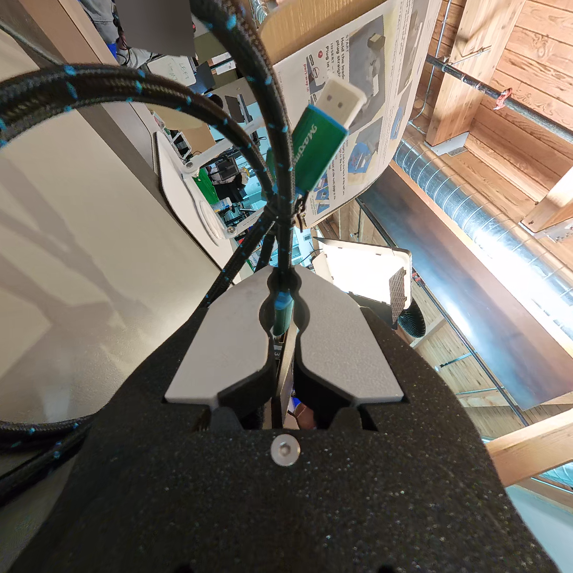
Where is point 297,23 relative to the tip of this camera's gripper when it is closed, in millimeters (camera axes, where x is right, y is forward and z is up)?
(13, 122, 281)

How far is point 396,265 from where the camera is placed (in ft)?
2.096

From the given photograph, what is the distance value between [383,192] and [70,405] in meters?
3.232

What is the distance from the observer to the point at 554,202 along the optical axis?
1.630m

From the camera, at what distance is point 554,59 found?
5.378 feet

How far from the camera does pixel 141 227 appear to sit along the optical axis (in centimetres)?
18.2

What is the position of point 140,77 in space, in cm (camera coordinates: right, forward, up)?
(-3.2, 5.2, 4.6)

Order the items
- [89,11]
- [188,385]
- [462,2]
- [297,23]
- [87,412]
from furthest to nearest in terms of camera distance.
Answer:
[462,2], [89,11], [297,23], [87,412], [188,385]

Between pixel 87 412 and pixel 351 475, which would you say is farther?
pixel 87 412

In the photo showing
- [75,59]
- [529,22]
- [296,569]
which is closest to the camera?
[296,569]

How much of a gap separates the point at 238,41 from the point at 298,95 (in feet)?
1.095

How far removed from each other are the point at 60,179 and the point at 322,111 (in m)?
0.135

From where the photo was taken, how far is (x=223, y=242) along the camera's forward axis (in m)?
0.434

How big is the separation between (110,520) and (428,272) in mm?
2643

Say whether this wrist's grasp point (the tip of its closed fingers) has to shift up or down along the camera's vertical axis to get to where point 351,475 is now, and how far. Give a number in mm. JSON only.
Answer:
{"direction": "down", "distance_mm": 46}

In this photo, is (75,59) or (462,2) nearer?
(75,59)

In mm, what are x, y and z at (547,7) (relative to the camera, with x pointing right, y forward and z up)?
(1708, 1571, 1827)

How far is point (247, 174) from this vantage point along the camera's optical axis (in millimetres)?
3979

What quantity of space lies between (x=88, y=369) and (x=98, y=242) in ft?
0.232

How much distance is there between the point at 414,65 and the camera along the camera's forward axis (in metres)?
0.428

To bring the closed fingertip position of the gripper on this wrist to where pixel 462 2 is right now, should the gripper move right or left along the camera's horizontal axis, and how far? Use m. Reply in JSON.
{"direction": "right", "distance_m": 1.490}

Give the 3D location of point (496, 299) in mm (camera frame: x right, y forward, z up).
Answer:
(1776, 2036, -110)

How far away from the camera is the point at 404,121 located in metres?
0.532

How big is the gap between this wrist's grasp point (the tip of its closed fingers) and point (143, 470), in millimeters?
111

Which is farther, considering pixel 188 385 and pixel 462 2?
pixel 462 2

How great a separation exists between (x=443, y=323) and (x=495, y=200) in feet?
8.482

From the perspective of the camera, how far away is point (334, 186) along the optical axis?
1.555 ft
